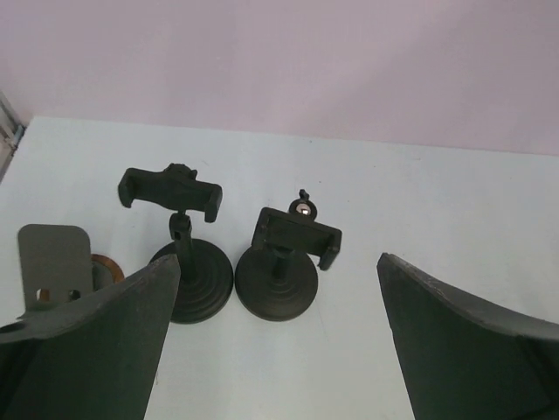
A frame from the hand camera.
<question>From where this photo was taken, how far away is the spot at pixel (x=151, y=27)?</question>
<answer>Approximately 17.4 inches</answer>
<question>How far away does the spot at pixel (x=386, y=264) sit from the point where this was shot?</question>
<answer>Approximately 5.3 inches</answer>
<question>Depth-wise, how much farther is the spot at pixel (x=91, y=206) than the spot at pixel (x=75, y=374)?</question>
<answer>Approximately 15.9 inches</answer>
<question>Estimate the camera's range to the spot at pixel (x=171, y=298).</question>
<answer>Approximately 5.5 inches</answer>
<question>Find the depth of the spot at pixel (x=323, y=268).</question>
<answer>Approximately 11.9 inches</answer>
